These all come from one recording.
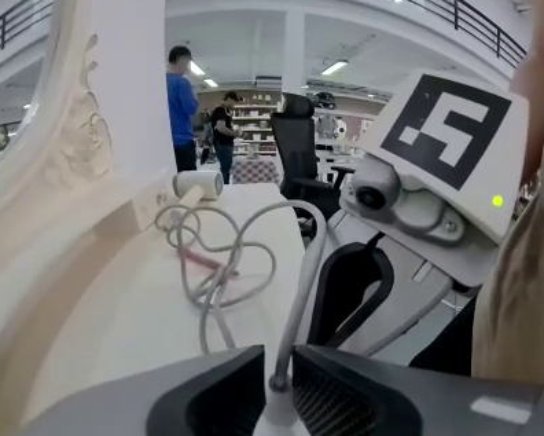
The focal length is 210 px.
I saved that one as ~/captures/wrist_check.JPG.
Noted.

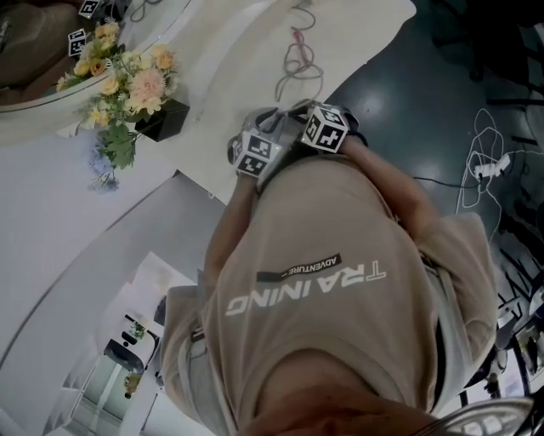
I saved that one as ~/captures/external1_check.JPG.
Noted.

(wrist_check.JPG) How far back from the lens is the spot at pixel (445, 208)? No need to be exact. approximately 87 millimeters
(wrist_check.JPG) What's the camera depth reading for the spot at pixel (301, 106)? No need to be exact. approximately 1478 millimeters
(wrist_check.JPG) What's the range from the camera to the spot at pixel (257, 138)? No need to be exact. approximately 4488 millimeters
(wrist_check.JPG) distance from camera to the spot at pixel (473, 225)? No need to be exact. approximately 79 millimeters
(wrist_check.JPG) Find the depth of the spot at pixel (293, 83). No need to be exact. approximately 2487 millimeters
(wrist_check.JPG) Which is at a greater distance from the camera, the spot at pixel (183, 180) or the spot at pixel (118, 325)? the spot at pixel (183, 180)
